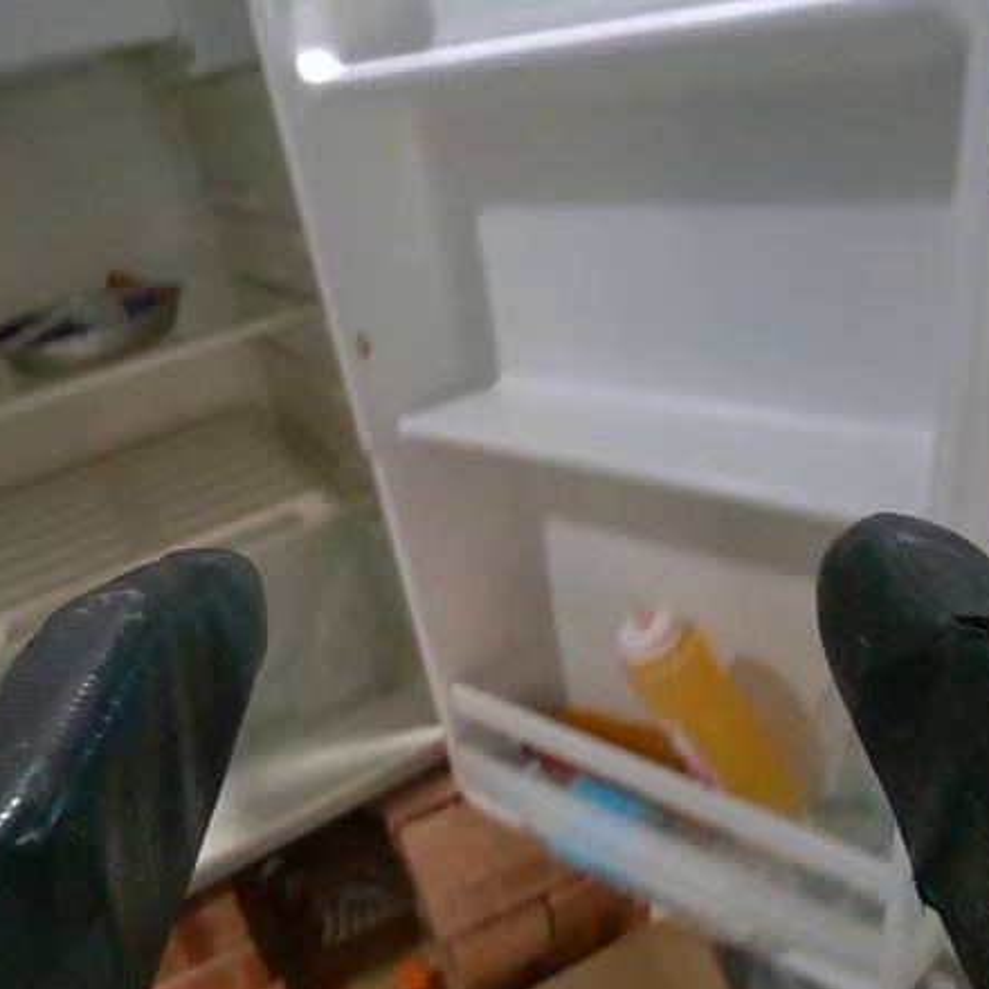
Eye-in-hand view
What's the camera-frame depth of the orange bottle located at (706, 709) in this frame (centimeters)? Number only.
54.0
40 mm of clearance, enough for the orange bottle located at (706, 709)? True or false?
False.
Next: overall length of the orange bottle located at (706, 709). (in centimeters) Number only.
15.4
